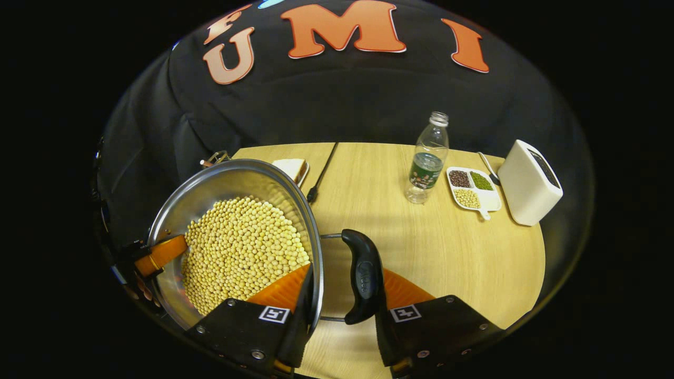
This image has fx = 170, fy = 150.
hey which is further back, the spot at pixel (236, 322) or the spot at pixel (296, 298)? It's the spot at pixel (296, 298).
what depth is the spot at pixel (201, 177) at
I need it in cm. It's 19.3 cm away.
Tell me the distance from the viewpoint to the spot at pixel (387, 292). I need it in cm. 9.2 cm or so.
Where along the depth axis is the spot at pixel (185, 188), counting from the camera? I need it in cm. About 18.6 cm.
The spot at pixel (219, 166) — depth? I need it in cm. 19.2 cm or so.
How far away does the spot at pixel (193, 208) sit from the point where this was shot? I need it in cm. 20.4 cm.
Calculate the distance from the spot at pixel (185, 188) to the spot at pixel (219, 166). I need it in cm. Approximately 7.4 cm.
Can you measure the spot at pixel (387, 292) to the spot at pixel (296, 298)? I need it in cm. About 5.6 cm.
